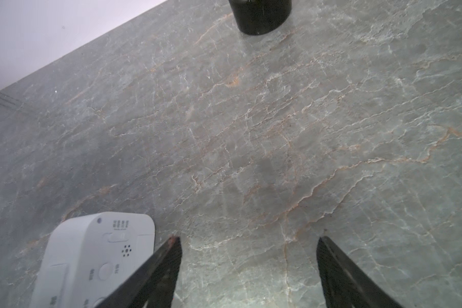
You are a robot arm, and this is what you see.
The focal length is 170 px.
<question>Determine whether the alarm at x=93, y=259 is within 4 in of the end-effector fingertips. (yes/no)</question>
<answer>no</answer>
